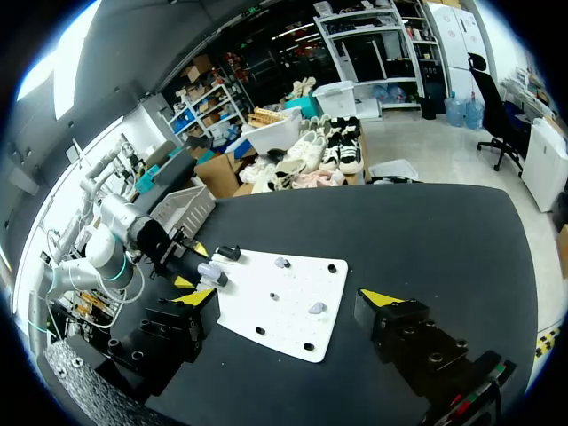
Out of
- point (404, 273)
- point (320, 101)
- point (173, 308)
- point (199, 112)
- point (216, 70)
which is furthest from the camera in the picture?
point (199, 112)

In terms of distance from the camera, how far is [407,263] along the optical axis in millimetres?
234

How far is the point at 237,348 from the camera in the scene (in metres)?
0.249

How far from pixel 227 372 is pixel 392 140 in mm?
2337

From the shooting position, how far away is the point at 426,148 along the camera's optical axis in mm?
1449

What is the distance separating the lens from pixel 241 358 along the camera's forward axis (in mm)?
235

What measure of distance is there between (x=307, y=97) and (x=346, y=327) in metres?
1.483

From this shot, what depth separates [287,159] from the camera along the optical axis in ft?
3.145

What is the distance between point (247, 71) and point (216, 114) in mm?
1164

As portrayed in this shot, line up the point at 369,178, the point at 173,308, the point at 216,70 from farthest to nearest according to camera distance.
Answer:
the point at 216,70 → the point at 369,178 → the point at 173,308

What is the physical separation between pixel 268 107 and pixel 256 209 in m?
1.656

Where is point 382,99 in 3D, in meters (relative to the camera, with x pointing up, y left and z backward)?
(1.880, -1.450, -2.135)

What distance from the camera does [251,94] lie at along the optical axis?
9.921 feet

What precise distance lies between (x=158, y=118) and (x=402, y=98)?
5.484 m

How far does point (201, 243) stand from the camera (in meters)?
0.481

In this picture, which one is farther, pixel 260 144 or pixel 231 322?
pixel 260 144

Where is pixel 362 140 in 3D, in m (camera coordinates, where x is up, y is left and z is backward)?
(0.520, -0.471, -1.036)

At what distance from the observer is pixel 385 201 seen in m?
0.325

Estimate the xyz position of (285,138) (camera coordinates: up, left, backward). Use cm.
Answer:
(56.4, 1.7, -115.5)

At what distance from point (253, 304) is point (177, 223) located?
1.118 ft

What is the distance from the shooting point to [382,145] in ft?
5.810

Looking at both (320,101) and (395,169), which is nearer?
(320,101)

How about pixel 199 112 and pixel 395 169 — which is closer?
pixel 395 169
